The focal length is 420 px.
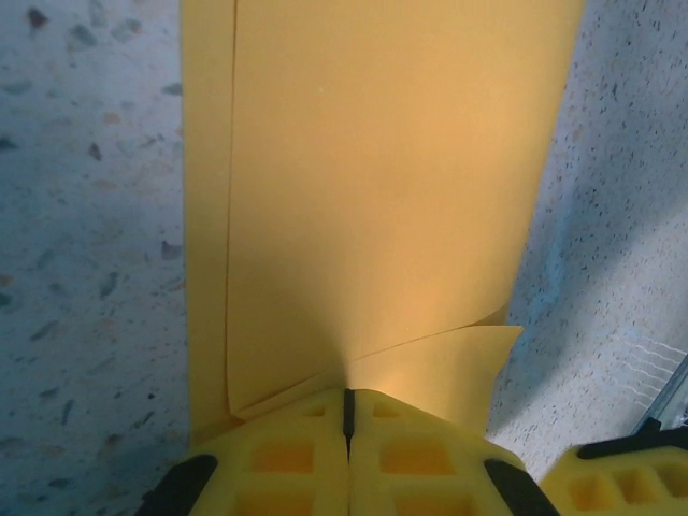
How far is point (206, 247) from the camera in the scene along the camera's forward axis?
0.208 ft

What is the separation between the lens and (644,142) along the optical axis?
0.571 ft

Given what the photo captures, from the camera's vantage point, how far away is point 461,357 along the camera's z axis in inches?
4.90

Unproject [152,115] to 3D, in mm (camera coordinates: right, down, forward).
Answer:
(-25, -18, 53)

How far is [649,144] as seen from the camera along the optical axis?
180mm

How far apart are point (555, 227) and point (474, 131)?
0.064m

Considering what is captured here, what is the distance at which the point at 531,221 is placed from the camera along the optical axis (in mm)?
129

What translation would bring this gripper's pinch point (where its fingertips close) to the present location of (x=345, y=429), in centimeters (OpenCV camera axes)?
(-0.1, -0.5, -2.2)

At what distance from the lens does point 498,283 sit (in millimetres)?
126

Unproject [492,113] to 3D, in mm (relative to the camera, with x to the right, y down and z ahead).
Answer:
(35, -34, 99)

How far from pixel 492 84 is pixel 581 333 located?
144mm

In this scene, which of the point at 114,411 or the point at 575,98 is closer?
the point at 114,411

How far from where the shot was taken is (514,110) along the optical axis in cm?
10.5

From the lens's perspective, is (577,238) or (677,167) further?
(677,167)

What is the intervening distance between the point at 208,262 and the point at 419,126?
0.050 m

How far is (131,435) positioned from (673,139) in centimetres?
24.8

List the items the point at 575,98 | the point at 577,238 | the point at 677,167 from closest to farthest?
the point at 575,98, the point at 577,238, the point at 677,167

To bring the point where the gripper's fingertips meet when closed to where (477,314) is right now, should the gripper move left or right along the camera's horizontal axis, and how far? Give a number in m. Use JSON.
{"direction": "right", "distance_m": 0.038}

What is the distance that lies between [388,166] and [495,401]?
108 millimetres

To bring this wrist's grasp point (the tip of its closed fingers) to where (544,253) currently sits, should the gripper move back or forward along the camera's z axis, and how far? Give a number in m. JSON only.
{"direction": "forward", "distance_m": 0.048}

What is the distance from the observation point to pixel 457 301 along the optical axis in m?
0.114

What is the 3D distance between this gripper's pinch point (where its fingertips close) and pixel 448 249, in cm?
4.5

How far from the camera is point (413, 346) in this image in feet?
0.349

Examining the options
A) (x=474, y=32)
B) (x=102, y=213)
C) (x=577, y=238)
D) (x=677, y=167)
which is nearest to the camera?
(x=102, y=213)

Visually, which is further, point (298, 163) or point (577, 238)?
point (577, 238)

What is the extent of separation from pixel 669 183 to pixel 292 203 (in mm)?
233

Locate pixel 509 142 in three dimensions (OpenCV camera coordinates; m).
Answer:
(0.042, -0.030, 0.107)
